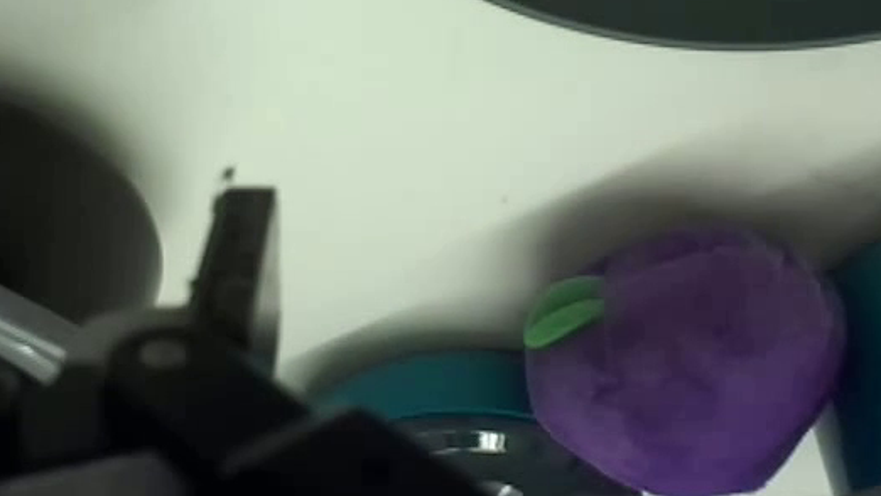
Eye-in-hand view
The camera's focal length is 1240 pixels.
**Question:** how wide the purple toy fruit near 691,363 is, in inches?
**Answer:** 2.8 in

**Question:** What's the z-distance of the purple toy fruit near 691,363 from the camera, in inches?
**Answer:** 12.9 in

